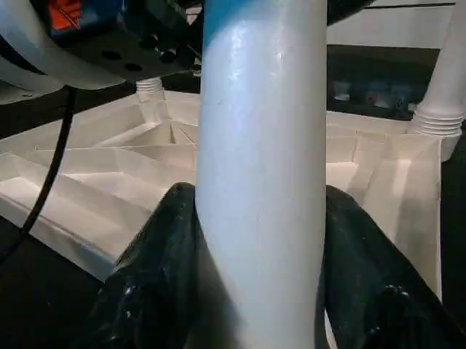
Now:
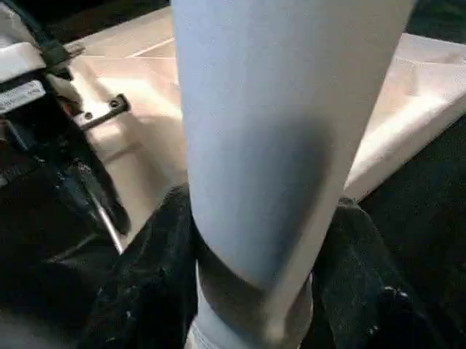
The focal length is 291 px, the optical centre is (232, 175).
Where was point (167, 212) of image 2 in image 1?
on the gripper
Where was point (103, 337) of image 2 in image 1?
on the gripper
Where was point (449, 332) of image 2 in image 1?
on the gripper
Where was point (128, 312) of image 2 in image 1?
on the gripper
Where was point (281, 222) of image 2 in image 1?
moved
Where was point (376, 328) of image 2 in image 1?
on the gripper
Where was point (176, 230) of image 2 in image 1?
on the gripper
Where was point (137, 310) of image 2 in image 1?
on the gripper
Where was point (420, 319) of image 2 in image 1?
on the gripper
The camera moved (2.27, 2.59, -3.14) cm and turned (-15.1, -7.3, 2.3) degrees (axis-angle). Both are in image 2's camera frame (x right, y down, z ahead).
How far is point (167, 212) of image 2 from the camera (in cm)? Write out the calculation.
In image 1: it moves with the camera, so can't triangulate
Depth ≈ 7.4 cm
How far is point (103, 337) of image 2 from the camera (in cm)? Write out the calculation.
In image 1: it moves with the camera, so can't triangulate
Depth ≈ 4.7 cm
